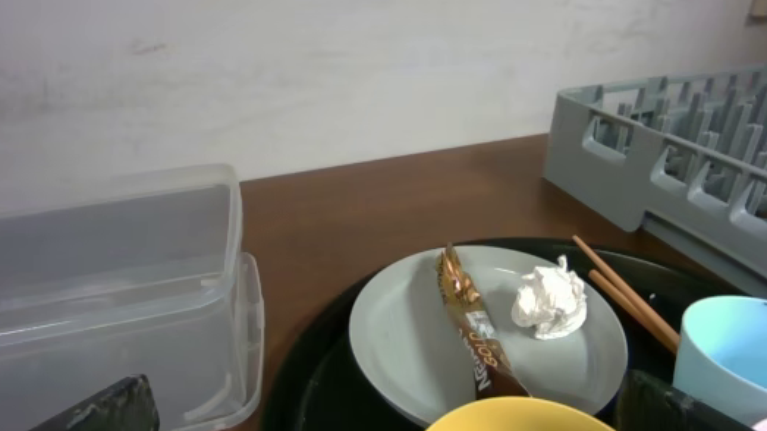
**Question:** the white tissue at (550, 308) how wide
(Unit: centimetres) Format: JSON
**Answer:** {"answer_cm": 5.6}

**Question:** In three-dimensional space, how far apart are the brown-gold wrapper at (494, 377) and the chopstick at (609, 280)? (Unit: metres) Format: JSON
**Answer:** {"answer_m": 0.159}

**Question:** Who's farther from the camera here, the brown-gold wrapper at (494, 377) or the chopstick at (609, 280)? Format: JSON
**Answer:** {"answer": "chopstick"}

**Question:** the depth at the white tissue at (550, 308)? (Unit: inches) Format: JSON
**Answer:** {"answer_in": 12.9}

